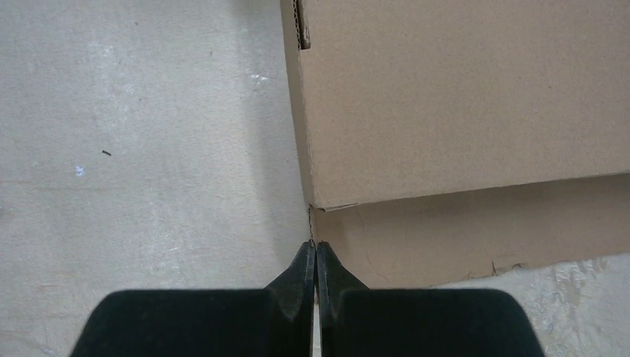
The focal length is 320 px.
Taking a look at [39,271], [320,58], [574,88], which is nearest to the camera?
[320,58]

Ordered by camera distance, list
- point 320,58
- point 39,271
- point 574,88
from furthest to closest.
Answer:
point 39,271, point 574,88, point 320,58

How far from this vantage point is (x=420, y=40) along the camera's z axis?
0.126 m

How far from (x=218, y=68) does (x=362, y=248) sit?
0.128 metres

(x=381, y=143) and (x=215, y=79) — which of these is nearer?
(x=381, y=143)

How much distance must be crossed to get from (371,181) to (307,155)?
26mm

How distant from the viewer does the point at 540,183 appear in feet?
0.636

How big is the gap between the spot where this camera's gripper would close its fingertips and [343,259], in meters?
0.043

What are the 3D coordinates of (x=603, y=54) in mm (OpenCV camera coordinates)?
(129, -59, 146)

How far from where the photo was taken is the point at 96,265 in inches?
6.70

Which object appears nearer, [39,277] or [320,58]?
[320,58]

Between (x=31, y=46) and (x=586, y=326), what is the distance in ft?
1.201

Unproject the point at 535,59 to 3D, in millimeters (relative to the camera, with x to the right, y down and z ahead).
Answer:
(91, -53, 136)

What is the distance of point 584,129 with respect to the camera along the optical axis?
5.50 inches

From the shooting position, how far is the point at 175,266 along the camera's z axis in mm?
176

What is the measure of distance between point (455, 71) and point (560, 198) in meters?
0.130

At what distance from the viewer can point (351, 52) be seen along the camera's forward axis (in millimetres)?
121

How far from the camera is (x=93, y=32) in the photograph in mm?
167

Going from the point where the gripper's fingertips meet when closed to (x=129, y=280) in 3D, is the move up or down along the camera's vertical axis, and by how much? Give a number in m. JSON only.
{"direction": "down", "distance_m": 0.026}

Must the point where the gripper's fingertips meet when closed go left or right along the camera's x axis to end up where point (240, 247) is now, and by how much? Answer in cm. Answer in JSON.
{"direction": "left", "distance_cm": 4.3}

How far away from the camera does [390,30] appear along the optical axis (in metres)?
0.124

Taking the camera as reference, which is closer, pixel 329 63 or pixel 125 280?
pixel 329 63

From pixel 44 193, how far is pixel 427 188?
19.0 centimetres

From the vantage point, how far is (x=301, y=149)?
127 millimetres

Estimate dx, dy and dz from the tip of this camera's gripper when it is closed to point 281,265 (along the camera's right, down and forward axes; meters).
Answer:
(-0.021, 0.020, 0.035)

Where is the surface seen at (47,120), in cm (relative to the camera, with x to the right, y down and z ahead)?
(-14.2, -3.3, 16.5)

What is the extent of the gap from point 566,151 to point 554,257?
10.1 cm
